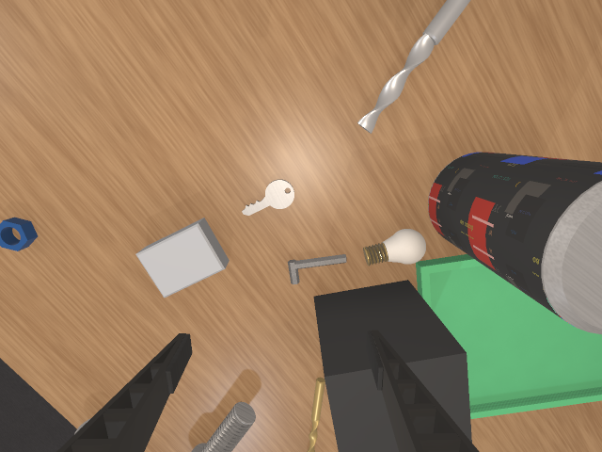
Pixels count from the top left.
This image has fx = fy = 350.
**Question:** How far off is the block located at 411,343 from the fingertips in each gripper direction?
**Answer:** Right 0.069 m, down 0.030 m, forward 0.041 m

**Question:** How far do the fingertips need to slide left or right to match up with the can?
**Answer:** Right 0.100 m

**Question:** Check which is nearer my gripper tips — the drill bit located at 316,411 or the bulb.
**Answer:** The bulb

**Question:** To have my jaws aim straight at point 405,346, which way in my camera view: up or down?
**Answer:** Down

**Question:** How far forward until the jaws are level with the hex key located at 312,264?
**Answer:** 0.109 m

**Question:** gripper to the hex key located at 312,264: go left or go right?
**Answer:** Right

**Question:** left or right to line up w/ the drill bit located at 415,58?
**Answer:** Right

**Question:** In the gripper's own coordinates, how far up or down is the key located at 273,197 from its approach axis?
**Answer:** Up 0.035 m

